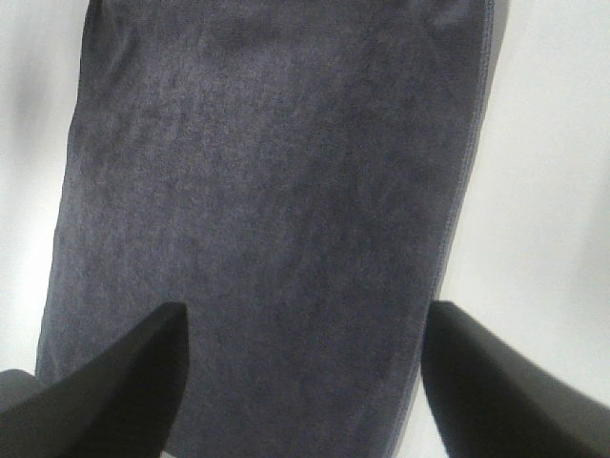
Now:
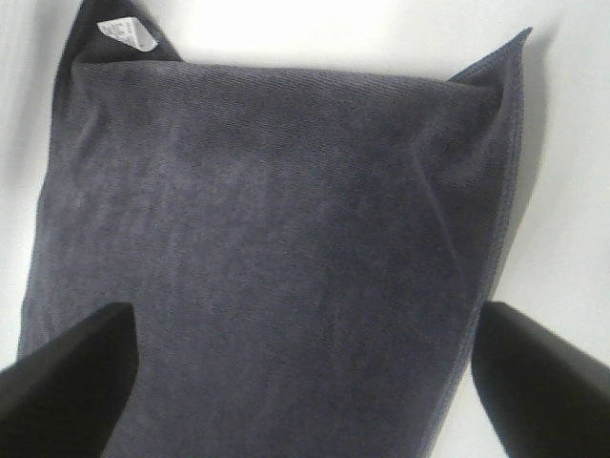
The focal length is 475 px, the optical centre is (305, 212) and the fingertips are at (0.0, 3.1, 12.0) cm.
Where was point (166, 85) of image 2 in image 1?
out of view
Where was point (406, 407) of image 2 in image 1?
[425, 225]
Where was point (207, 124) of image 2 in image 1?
[233, 26]
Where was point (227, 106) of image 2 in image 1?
[251, 5]
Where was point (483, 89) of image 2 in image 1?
out of view
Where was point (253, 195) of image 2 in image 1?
[277, 81]
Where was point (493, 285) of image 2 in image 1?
[484, 104]
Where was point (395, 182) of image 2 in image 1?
[398, 43]
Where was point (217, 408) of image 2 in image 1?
[257, 277]
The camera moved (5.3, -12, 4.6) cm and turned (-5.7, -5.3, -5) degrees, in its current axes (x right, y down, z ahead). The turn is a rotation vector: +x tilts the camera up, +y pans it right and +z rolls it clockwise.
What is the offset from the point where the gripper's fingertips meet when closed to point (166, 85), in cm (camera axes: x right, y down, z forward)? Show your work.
Match in image 1: out of view, so can't triangulate
Depth by eye ≈ 31.1 cm
Right of the camera ≈ -9.0 cm
Down from the camera ≈ -8.2 cm
From the fingertips = (right, down, depth) - fingertips = (-9.0, -8.2, 31.1) - (0.0, 3.1, 12.0) = (-9.0, -11.3, 19.1) cm
Is that point where the fingertips would close? no
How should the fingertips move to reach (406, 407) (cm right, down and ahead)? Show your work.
Match in image 1: (425, 225)
Lens distortion: small
Corrected for the turn = (425, 225) rotated by (5.7, 5.3, 5) degrees = (474, 190)
Disparity in y = 190 - 407 = -217 px
Pixels from centre = 190 - 212 = -22 px
Depth = (focal length * move down - pixels from centre * move ahead) / disparity = (475 * (-12) - (-22) * 4.6) / (-217) = (-5700 - (-101.2)) / (-217) = -5598.8 / (-217) = 25.8 cm
Right of the camera = (x - centre x) * depth / focal length = (406 - 305) * 25.8 / 475 = 5.5 cm
Down from the camera = (y - centre y) * depth / focal length = (407 - 212) * 25.8 / 475 = 10.6 cm
From the fingertips = (right, down, depth) - fingertips = (5.5, 10.6, 25.8) - (0.0, 3.1, 12.0) = (5.5, 7.5, 13.8) cm
Is that point where the fingertips would close? no
